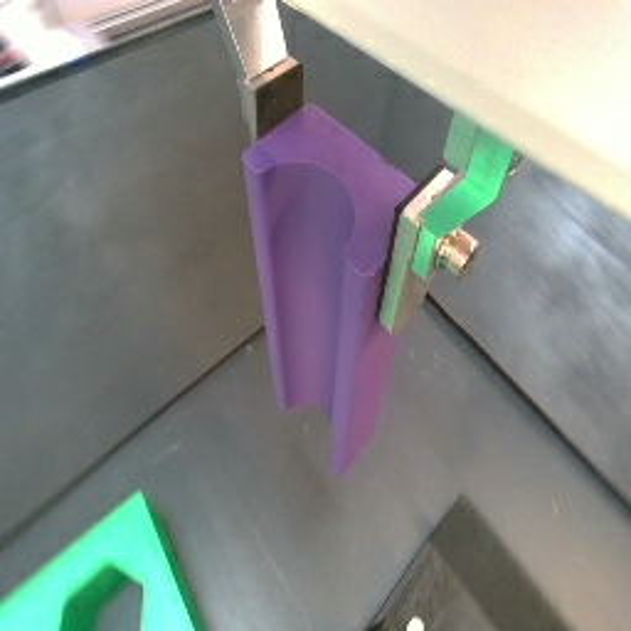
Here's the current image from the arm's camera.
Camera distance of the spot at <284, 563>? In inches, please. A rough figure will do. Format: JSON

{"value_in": 12}

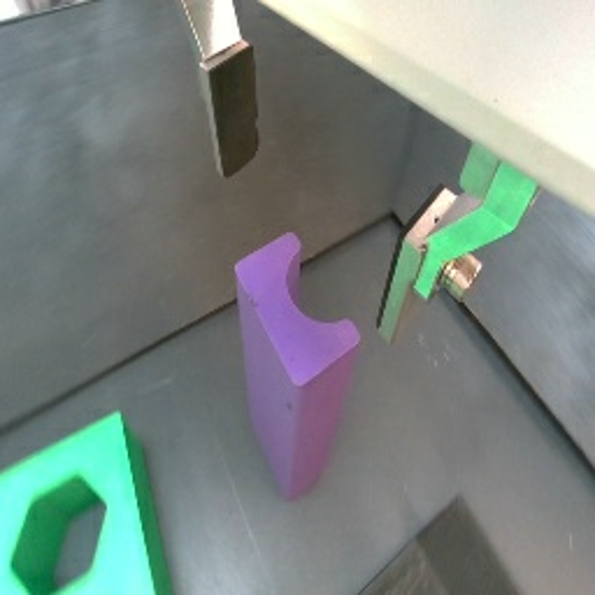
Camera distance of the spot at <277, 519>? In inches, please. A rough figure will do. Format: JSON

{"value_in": 10}

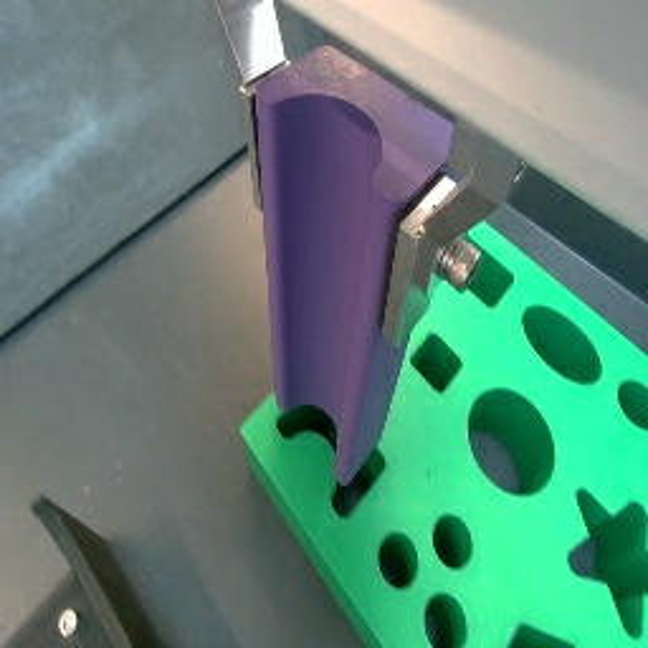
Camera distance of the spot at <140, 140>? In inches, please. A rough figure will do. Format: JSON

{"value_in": 15}

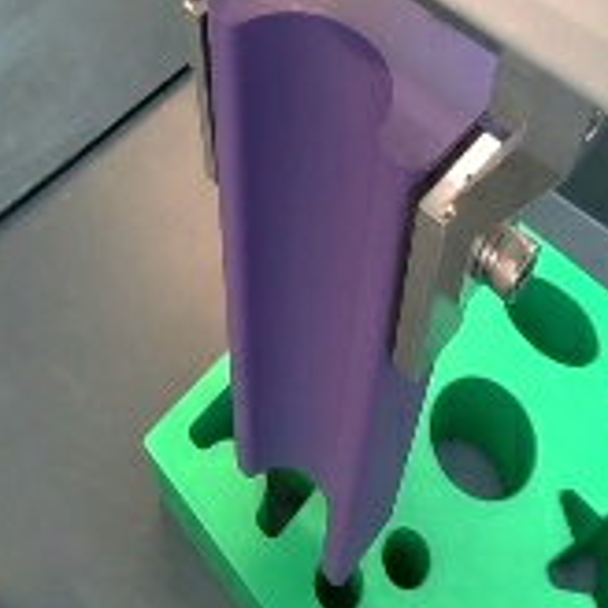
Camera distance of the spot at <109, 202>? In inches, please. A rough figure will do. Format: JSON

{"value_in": 17}

